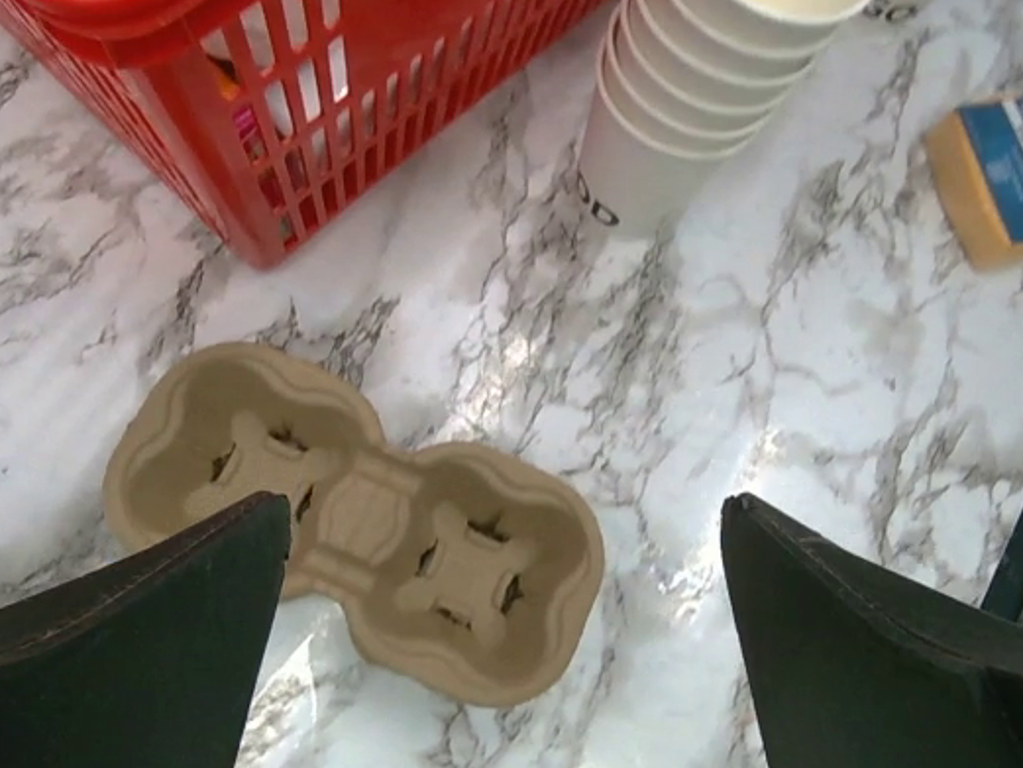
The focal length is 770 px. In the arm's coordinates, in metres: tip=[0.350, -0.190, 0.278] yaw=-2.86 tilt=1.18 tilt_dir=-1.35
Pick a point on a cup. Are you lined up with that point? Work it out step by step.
Cup: at (762, 12)
Where the gripper would land if lowered vertically: (454, 599)
Offset right in the image ≈ 0.098 m
Offset up in the image ≈ 0.196 m
Image right, in the arm's axes = (cos(yaw), sin(yaw)) = (cos(-2.86), sin(-2.86)) = (-0.961, -0.278)
Image up, in the arm's axes = (-sin(yaw), cos(yaw)) = (0.278, -0.961)
Move = offset right × image right + offset up × image up = 0.098 × (-0.961, -0.278) + 0.196 × (0.278, -0.961) = (-0.040, -0.216) m
Target = tip + move = (0.350, -0.190) + (-0.040, -0.216) = (0.310, -0.406) m
Length of the move = √((-0.040)² + (-0.216)²) = 0.220 m
Lined up (within 0.02 m)? 0.220 ≥ 0.02, so no
